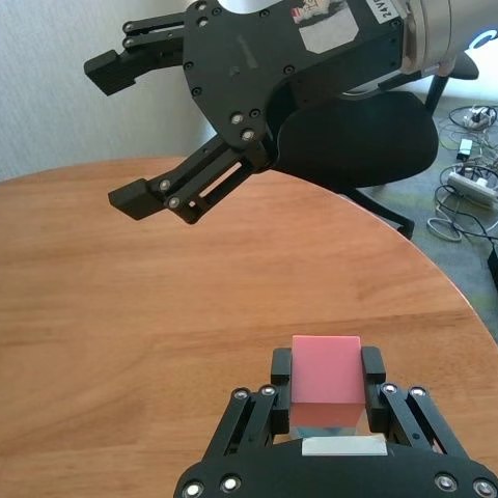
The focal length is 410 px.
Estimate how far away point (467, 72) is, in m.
1.021
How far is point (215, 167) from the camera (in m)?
0.172
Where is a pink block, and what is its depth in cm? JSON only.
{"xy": [328, 378], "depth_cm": 16.7}
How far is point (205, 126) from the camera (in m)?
1.255
